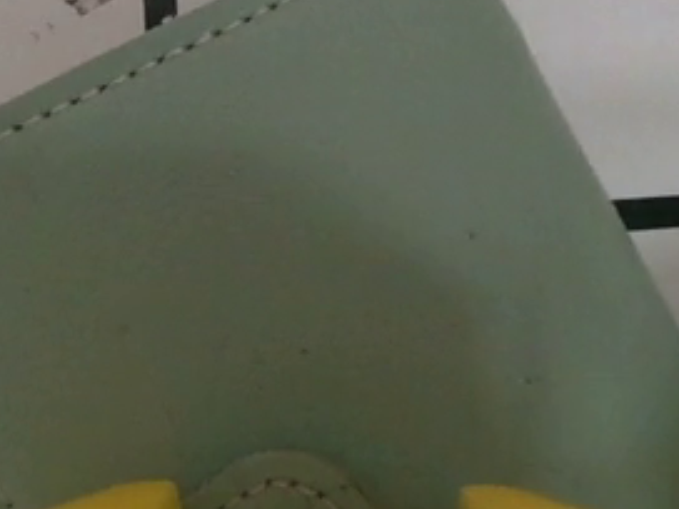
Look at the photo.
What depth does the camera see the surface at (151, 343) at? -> 9.6 cm
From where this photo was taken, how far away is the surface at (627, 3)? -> 12.2 cm
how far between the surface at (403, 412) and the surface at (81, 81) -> 4.5 cm
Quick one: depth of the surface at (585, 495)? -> 10.3 cm
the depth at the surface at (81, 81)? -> 9.4 cm
